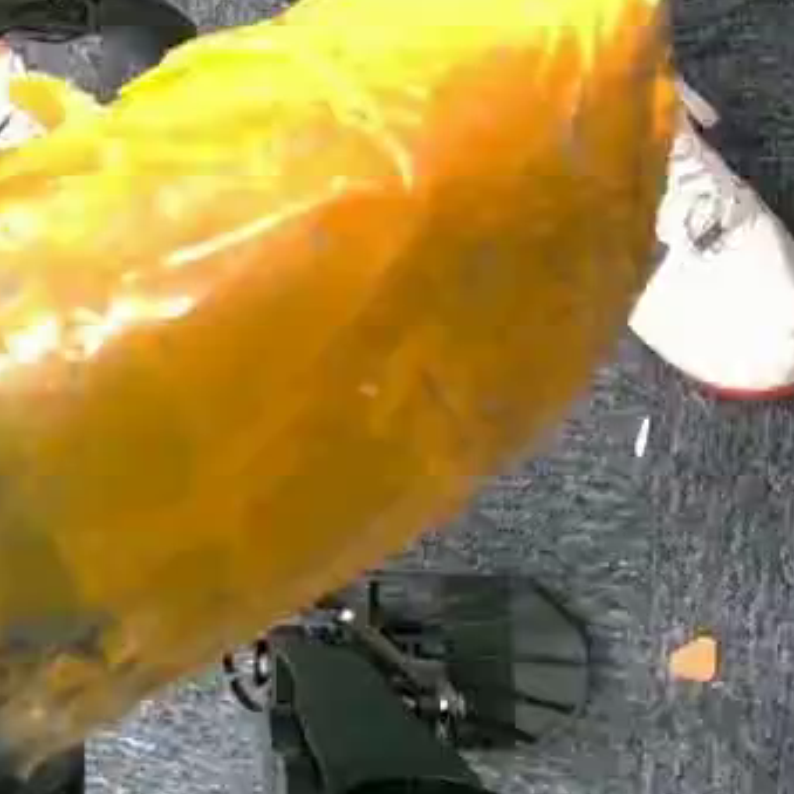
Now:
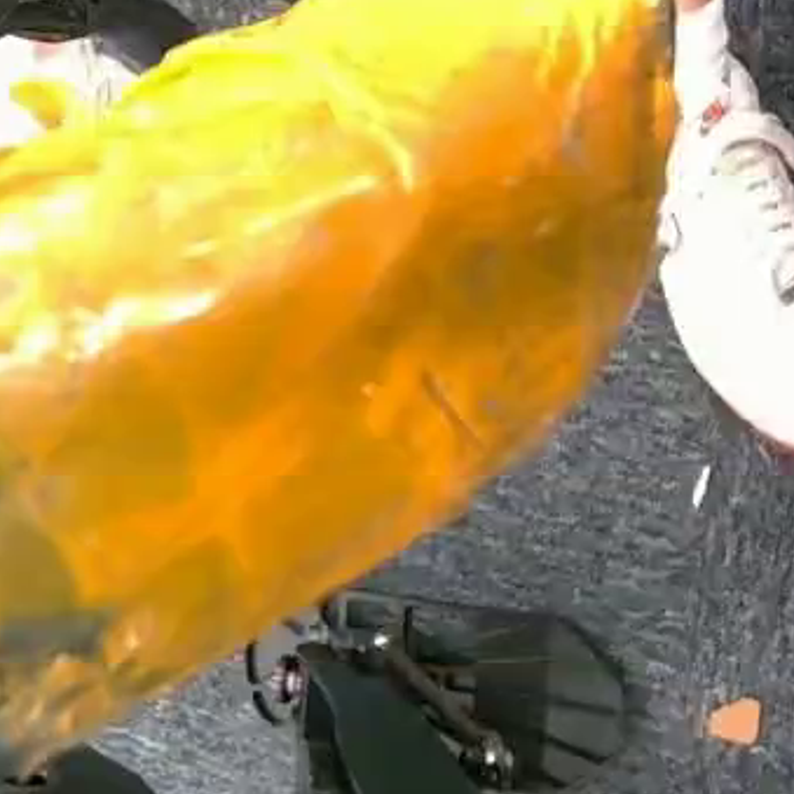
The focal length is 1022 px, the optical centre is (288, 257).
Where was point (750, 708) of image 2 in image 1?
[707, 645]
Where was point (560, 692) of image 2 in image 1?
[526, 649]
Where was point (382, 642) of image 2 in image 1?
[349, 618]
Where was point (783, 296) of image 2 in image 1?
[696, 243]
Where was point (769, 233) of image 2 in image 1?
[677, 184]
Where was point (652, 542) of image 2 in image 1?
[601, 495]
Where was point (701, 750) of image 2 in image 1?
[664, 691]
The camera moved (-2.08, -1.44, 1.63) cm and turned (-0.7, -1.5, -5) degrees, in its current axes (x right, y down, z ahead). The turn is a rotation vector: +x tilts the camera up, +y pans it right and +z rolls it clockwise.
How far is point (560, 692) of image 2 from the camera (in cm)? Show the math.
Same point in image 1: (526, 649)
Lens distortion: small
Corrected for the turn = (526, 649) rotated by (0.7, 1.5, 5) degrees = (518, 657)
Parallax in x = 518 − 560 = -42 px
Pixels from centre = 518 − 288 = 230 px
Depth = (focal length × move right − pixels from centre × move ahead) ÷ parallax = (1022 × (-2.08) − 230 × 1.63) ÷ (-42) = (-2125.76 − 374.9) ÷ (-42) = -2500.66 ÷ (-42) = 59.5 cm
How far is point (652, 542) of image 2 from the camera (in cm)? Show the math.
Same point in image 1: (601, 495)
Lens distortion: small
Corrected for the turn = (601, 495) rotated by (0.7, 1.5, 5) degrees = (608, 511)
Parallax in x = 608 − 652 = -44 px
Pixels from centre = 608 − 288 = 320 px
Depth = (focal length × move right − pixels from centre × move ahead) ÷ parallax = (1022 × (-2.08) − 320 × 1.63) ÷ (-44) = (-2125.76 − 521.6) ÷ (-44) = -2647.36 ÷ (-44) = 60.2 cm
